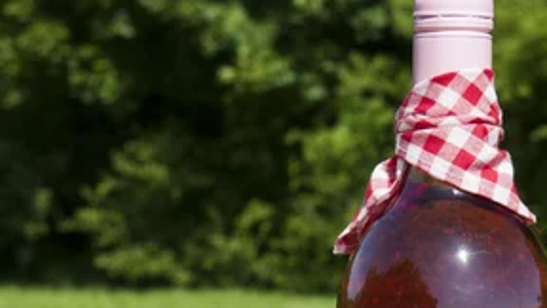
Question: How wide must the gripper open to fit around the red checkered cloth? Measure in cm. No need to be exact.
Answer: 8 cm

